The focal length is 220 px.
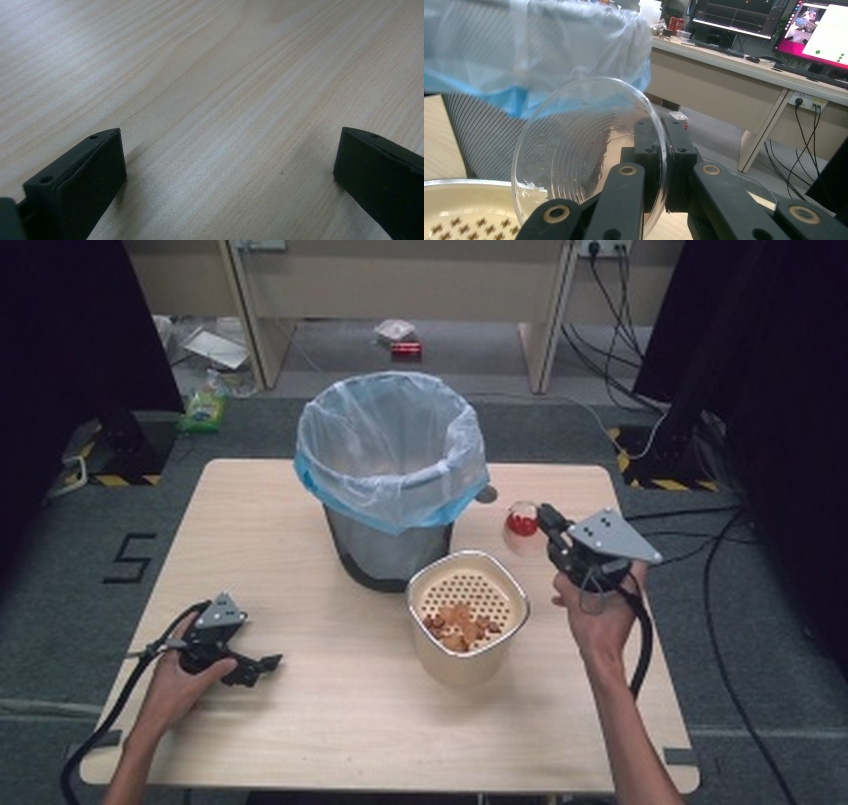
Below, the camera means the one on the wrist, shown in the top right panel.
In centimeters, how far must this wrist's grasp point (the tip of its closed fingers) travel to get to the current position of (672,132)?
2.1

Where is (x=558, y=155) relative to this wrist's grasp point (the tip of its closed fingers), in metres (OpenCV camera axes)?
(-0.063, 0.019, 0.040)

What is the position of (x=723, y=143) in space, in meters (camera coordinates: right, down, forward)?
(0.779, 0.210, 1.925)

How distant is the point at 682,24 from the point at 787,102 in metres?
0.98

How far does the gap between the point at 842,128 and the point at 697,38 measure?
115.5 centimetres

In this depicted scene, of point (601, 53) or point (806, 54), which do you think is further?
point (806, 54)

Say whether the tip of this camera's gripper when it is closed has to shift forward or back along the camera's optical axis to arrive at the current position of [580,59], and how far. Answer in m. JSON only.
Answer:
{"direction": "forward", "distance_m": 0.058}

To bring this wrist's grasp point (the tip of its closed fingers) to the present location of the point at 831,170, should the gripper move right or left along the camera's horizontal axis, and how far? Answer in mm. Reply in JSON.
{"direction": "right", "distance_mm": 975}

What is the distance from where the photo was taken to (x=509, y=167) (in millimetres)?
230

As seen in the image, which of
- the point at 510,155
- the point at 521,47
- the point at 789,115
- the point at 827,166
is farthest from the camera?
the point at 789,115

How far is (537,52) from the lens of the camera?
0.15 meters

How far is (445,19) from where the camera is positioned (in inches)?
5.65

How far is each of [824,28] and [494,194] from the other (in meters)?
1.84

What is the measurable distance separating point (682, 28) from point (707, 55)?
19.83 inches

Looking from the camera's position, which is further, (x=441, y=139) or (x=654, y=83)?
(x=654, y=83)

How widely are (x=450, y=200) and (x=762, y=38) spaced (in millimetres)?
1898

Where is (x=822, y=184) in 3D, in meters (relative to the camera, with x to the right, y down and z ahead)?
(0.984, 0.341, 1.136)

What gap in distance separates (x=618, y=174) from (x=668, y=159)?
0.02 m

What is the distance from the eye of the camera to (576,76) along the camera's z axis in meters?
0.18

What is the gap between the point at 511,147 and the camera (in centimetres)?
21.5

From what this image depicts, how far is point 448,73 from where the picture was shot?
0.15 meters

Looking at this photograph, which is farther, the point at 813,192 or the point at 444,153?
the point at 813,192

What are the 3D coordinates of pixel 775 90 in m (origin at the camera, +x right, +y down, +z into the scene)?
(0.856, -0.180, 1.322)

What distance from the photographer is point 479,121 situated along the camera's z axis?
0.20 meters

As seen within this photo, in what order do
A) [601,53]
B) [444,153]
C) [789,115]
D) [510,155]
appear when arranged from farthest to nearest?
[789,115] > [444,153] > [510,155] > [601,53]

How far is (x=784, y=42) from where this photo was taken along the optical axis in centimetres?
146.9

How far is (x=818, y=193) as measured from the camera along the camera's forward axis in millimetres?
1171
